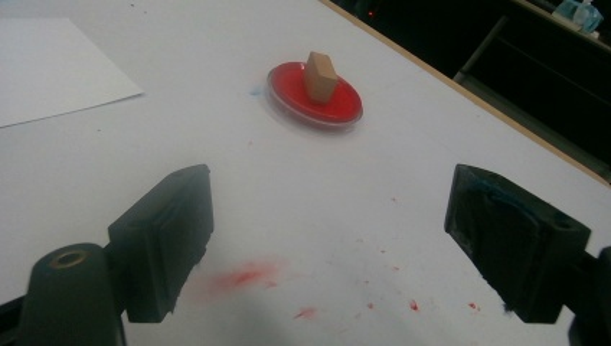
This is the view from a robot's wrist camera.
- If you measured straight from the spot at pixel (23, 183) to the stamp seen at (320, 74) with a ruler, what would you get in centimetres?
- It comes to 17.3 cm.
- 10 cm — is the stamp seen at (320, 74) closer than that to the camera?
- no
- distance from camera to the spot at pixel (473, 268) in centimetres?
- Roughly 19.2 cm.
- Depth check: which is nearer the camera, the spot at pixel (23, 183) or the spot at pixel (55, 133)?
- Closer: the spot at pixel (23, 183)
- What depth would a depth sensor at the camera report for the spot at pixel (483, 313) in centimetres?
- 17.1 cm.
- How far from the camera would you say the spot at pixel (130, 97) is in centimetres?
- Close to 19.2 cm.
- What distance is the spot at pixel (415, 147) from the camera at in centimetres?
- Looks like 27.0 cm.
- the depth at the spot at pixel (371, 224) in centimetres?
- Approximately 18.8 cm.
